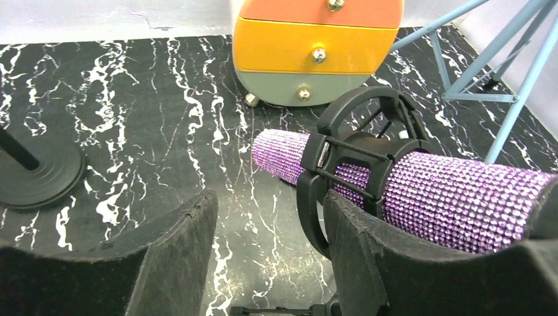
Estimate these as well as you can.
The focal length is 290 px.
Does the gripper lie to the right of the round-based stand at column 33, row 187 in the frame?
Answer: Yes.
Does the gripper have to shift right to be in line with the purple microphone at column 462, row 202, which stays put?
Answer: Yes.
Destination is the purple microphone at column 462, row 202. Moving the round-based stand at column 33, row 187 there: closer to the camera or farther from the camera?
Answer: Closer.
